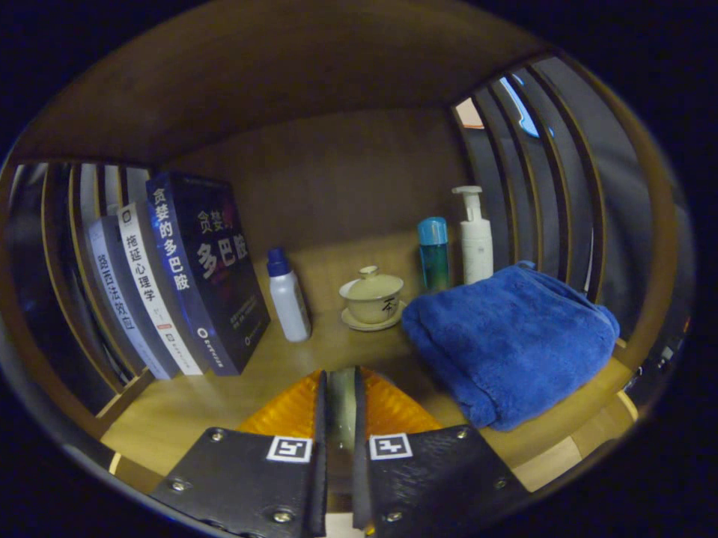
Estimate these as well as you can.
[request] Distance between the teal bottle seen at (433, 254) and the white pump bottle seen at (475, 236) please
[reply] about 70 mm
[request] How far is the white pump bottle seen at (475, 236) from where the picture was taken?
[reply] about 301 mm
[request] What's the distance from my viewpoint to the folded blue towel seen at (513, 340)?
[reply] about 139 mm
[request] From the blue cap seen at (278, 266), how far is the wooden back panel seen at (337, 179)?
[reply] about 169 mm
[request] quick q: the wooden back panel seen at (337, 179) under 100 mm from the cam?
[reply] nope
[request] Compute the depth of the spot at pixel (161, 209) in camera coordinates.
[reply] about 169 mm
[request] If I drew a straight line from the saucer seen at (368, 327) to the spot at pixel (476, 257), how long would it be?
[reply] about 180 mm
